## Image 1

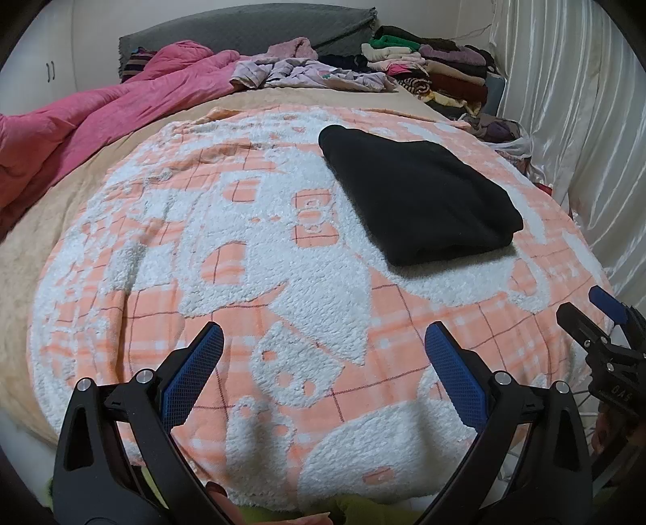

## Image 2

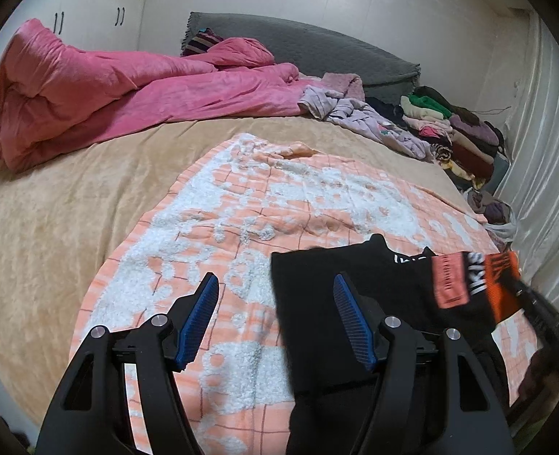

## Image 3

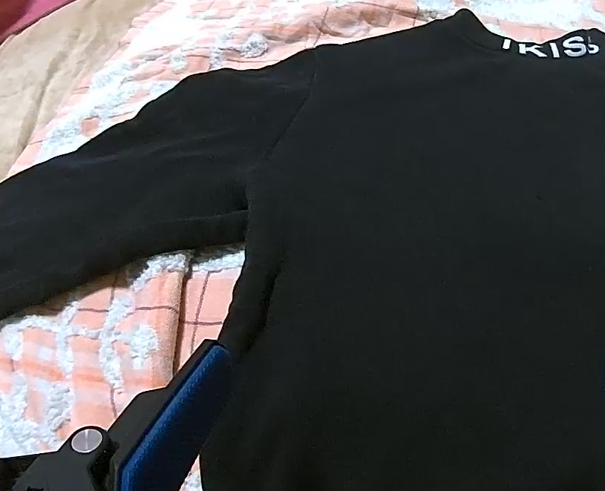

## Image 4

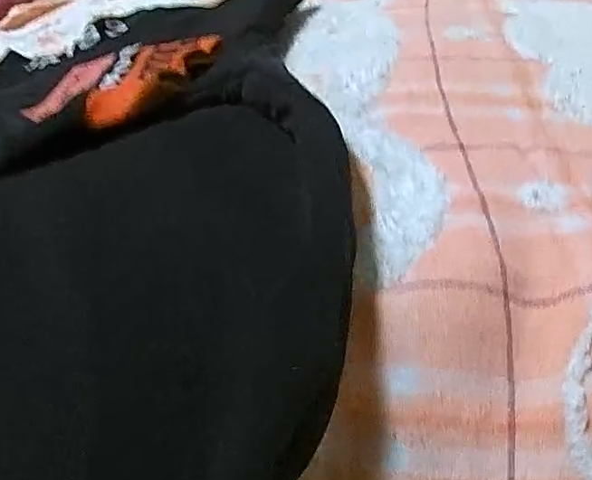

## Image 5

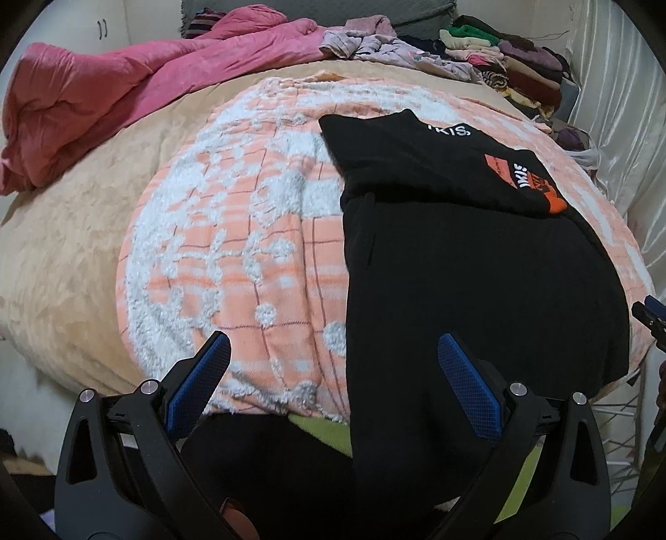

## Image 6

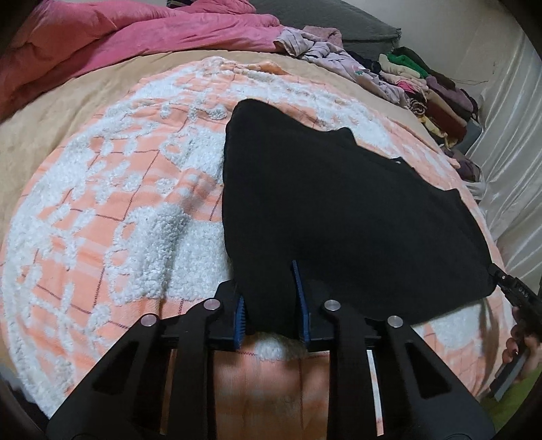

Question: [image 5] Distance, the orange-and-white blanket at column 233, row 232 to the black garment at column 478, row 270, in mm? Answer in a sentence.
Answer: A string stretched from the orange-and-white blanket at column 233, row 232 to the black garment at column 478, row 270 would measure 214 mm.

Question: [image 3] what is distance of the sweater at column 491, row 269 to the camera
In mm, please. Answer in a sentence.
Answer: From where the picture was taken, the sweater at column 491, row 269 is about 201 mm away.

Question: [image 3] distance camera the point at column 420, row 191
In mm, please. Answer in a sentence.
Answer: The point at column 420, row 191 sits 231 mm from the camera.

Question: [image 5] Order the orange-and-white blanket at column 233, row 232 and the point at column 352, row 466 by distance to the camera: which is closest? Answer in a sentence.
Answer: Between the orange-and-white blanket at column 233, row 232 and the point at column 352, row 466, the one more in the foreground is the point at column 352, row 466.

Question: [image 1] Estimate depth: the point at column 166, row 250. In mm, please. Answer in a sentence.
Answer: From the lens, the point at column 166, row 250 is about 228 mm away.

